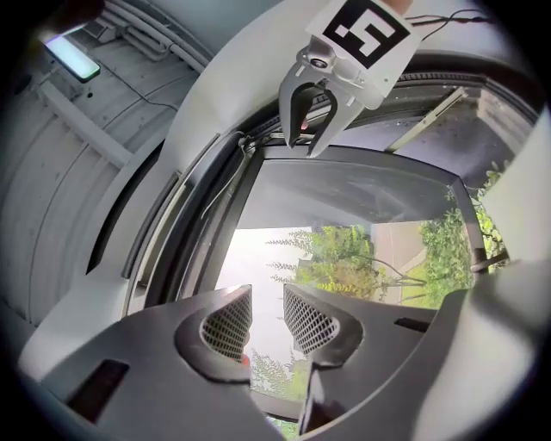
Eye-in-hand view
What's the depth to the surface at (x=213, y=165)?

Approx. 31.5 cm.

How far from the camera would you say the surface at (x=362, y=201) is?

Approx. 31.7 cm.

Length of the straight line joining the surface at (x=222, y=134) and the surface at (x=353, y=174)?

Approx. 49.2 cm.

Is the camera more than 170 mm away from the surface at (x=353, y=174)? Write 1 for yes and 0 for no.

1

